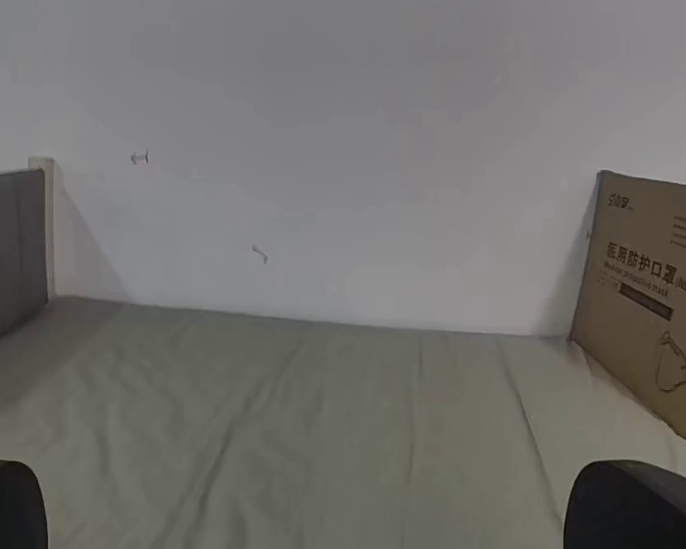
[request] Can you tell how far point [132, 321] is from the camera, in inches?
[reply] 41.9 inches
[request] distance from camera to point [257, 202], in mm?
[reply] 1160 millimeters
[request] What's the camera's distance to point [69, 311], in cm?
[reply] 106.2 centimeters
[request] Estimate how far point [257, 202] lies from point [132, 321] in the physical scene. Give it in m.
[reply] 0.431 meters
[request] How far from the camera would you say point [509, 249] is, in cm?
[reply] 124.6 centimeters
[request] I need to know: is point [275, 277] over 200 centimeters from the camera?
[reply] no
